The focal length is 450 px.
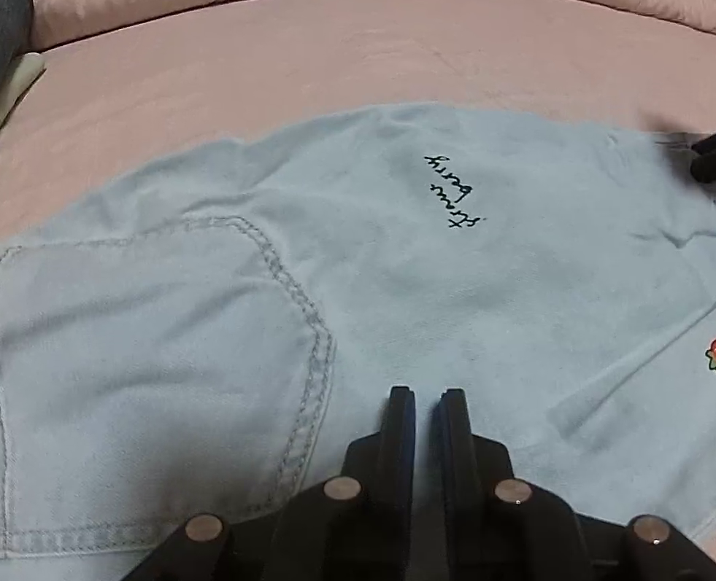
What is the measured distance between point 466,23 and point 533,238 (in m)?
0.249

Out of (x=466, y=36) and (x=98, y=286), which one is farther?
(x=466, y=36)

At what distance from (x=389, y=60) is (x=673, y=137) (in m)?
0.188

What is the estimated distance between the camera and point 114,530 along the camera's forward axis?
0.105 m

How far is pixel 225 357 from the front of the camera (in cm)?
14.0

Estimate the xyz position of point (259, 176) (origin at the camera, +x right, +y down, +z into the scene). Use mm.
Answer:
(-40, -45, 174)

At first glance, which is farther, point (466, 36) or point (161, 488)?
point (466, 36)

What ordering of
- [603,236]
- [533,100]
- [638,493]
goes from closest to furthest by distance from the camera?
[638,493], [603,236], [533,100]

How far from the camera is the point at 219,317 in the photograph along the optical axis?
0.440 ft

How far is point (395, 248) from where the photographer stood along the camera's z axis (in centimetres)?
15.4

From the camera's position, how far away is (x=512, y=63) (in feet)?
0.873

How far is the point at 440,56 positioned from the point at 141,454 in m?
0.278

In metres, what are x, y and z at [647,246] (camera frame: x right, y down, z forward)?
(0.123, -0.020, 0.163)

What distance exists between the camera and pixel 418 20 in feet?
1.013

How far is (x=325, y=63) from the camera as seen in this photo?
0.256 metres

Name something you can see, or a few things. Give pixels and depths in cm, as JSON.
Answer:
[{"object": "pants", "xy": [357, 281], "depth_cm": 14.7}, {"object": "bed", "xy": [357, 33], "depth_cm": 28.9}]

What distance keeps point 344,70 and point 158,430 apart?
22.1cm

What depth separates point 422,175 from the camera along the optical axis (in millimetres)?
175
